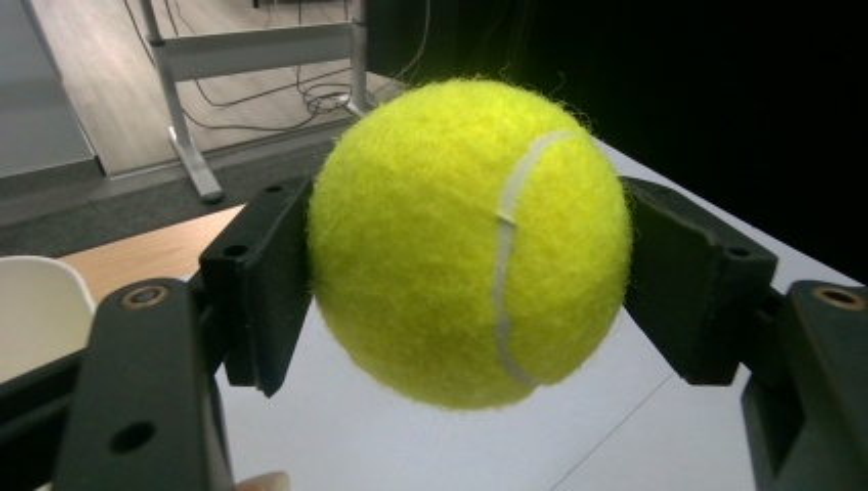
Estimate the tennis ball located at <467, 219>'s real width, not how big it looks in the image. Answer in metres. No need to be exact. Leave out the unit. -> 0.07
